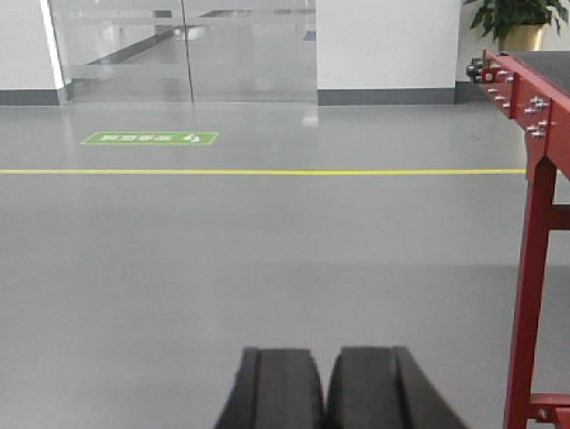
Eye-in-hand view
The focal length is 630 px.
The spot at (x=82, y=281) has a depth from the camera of 6.9 feet.
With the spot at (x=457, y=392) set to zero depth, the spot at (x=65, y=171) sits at 5.3 feet.
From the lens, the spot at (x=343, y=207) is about 8.4 feet away.
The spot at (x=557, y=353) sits 5.3 feet from the camera.
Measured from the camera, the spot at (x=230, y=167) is 10.1 feet away.
